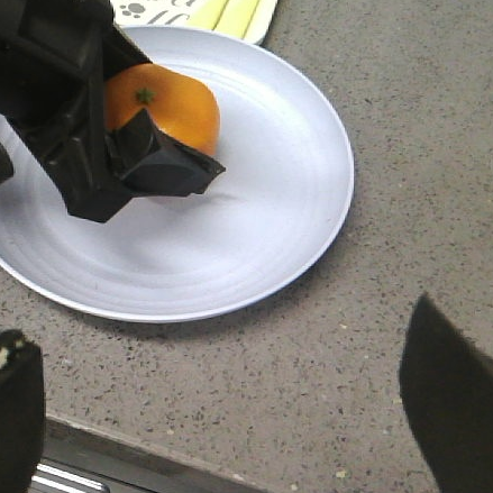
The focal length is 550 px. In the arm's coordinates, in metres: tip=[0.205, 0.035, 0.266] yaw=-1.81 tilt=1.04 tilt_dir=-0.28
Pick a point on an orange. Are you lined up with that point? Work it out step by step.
Orange: pixel (179, 109)
Going straight down, the gripper lands: below the picture
Error right in the picture ≈ -0.014 m
Error up in the picture ≈ 0.179 m
Picture right, in the arm's axes = (cos(yaw), sin(yaw)) = (cos(-1.81), sin(-1.81)) = (-0.237, -0.972)
Picture up, in the arm's axes = (-sin(yaw), cos(yaw)) = (0.972, -0.237)
Move = error right × picture right + error up × picture up = -0.014 × (-0.237, -0.972) + 0.179 × (0.972, -0.237) = (0.177, -0.029) m
Goal = tip + move = (0.205, 0.035) + (0.177, -0.029) = (0.382, 0.006) m
Length of the move = √(0.177² + (-0.029)²) = 0.179 m
Lined up (within 0.02 m)? 0.179 ≥ 0.02, so no
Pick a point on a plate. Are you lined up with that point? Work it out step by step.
Plate: pixel (267, 216)
Going straight down, the gripper lands: below the picture
Error right in the picture ≈ 0.040 m
Error up in the picture ≈ 0.156 m
Picture right, in the arm's axes = (cos(yaw), sin(yaw)) = (cos(-1.81), sin(-1.81)) = (-0.237, -0.972)
Picture up, in the arm's axes = (-sin(yaw), cos(yaw)) = (0.972, -0.237)
Move = error right × picture right + error up × picture up = 0.040 × (-0.237, -0.972) + 0.156 × (0.972, -0.237) = (0.142, -0.076) m
Goal = tip + move = (0.205, 0.035) + (0.142, -0.076) = (0.347, -0.041) m
Length of the move = √(0.142² + (-0.076)²) = 0.161 m
Lined up (within 0.02 m)? 0.161 ≥ 0.02, so no
